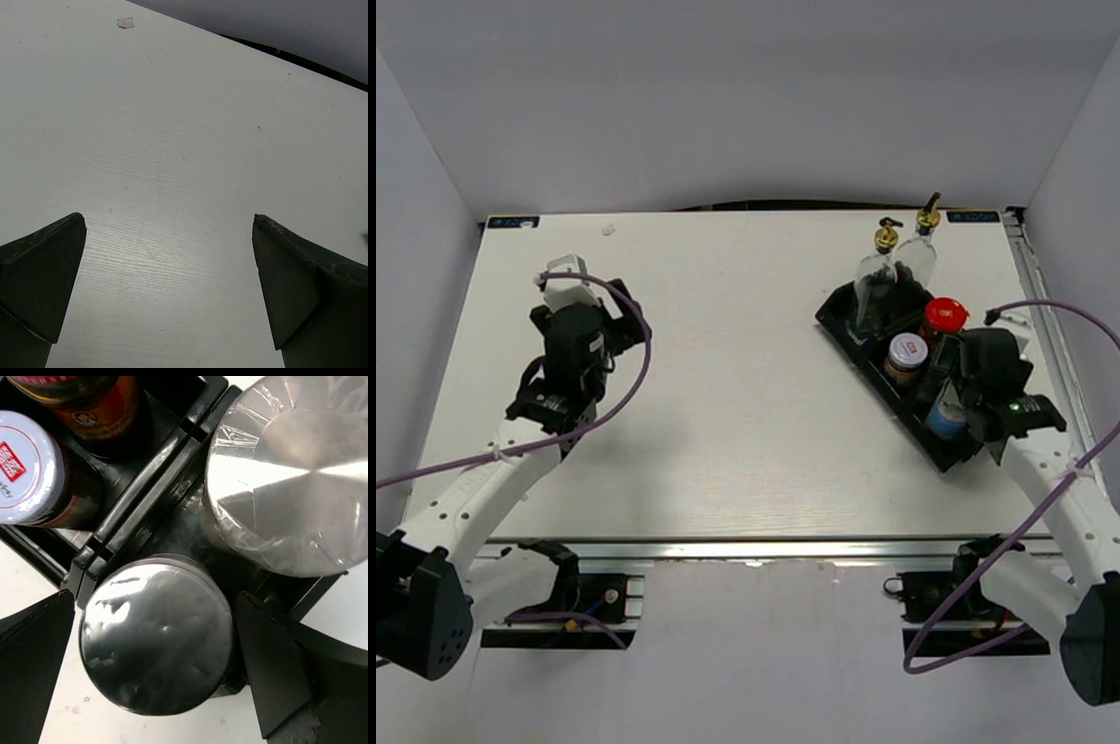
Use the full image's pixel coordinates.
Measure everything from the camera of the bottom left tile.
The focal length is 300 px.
- Measure the straight-line distance from the pale-capped jar at column 2, row 466 to the wider silver-lidded jar at column 305, row 476.
- Roughly 5.9 in in a straight line.
- Is the wider silver-lidded jar at column 305, row 476 further back in the scene than the pale-capped jar at column 2, row 466?
- no
- How much more distant than point column 250, row 414 is point column 251, row 601?
- Looks like 1.4 in.
- For this image, determine the depth of point column 291, row 566.
- Estimated at 3.8 in.
